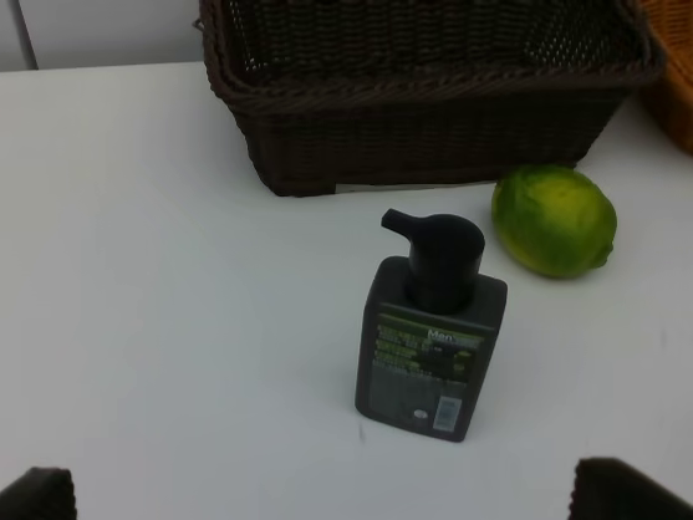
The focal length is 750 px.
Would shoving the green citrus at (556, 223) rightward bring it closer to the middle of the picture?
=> no
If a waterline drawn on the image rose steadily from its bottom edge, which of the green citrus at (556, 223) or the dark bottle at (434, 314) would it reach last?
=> the green citrus
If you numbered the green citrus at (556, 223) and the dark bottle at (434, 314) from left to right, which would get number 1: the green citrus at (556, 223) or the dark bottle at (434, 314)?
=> the dark bottle
